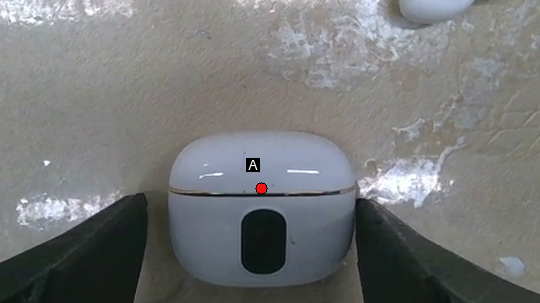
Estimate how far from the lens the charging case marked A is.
12.9 centimeters.

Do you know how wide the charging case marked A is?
5.2 centimeters.

